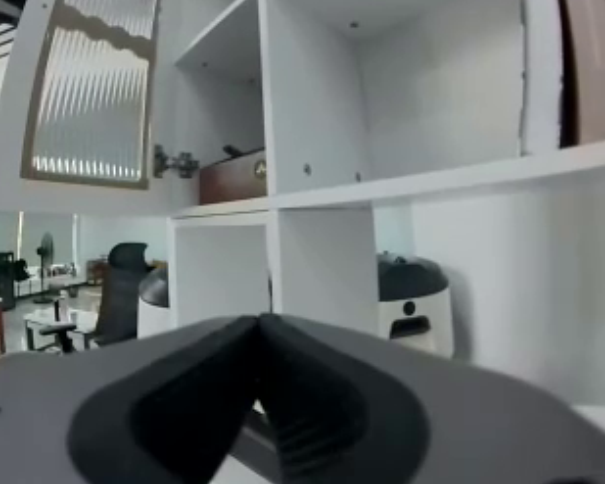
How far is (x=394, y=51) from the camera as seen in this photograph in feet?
1.43

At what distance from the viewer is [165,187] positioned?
49.2cm

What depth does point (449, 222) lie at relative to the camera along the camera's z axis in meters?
1.35

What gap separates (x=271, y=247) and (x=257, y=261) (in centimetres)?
32.7

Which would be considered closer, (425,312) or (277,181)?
(277,181)

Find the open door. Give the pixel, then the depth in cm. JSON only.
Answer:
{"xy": [93, 63], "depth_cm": 36.5}

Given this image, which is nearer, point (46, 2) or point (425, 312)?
point (46, 2)

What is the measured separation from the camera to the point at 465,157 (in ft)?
1.32

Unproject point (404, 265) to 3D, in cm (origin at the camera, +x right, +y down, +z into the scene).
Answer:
(38.6, 9.6, 113.6)

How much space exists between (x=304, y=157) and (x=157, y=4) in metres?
0.48

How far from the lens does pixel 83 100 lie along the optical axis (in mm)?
365

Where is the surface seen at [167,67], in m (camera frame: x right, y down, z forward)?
(-0.265, -0.335, 0.470)

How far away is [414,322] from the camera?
109.8 cm

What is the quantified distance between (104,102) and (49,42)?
0.14 meters

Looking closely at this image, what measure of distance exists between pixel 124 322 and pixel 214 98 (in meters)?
1.57

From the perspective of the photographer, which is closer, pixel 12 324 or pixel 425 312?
pixel 425 312

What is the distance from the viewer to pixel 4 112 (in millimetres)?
275

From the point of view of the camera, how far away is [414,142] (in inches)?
17.71
